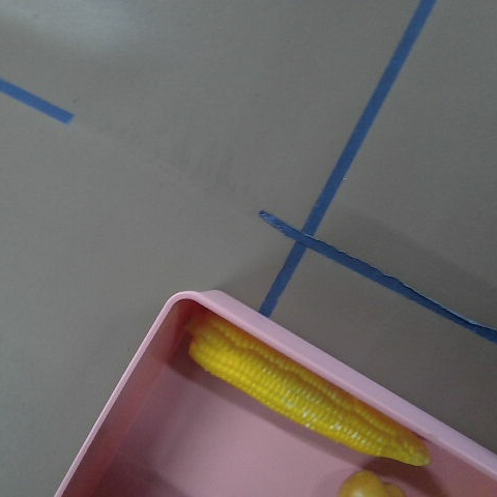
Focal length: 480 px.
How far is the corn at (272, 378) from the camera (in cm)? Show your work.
True span ≈ 18.3 cm
Opposite edges: (187, 329), (422, 465)
Span in pixels = √((422 − 187)² + (465 − 329)²) = 272 px
Depth = focal length × true span / span in pixels = 480 × 18.3 / 272 = 32.3 cm
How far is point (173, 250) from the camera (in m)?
0.38
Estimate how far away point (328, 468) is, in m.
0.36
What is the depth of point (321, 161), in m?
0.35
